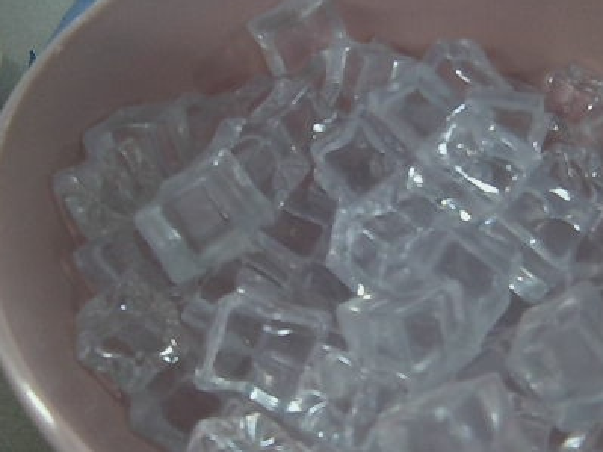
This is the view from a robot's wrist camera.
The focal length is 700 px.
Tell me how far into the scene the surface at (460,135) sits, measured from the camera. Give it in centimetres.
The surface at (460,135) sits about 18.4 centimetres away.
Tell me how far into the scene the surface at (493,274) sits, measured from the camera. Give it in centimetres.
The surface at (493,274) sits about 17.1 centimetres away.
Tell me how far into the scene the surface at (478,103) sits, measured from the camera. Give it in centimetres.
The surface at (478,103) sits about 19.3 centimetres away.
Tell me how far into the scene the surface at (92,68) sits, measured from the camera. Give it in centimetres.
The surface at (92,68) sits about 18.6 centimetres away.
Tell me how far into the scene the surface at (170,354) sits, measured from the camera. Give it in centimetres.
The surface at (170,354) sits about 16.3 centimetres away.
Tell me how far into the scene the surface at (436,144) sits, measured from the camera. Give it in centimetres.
The surface at (436,144) sits about 18.6 centimetres away.
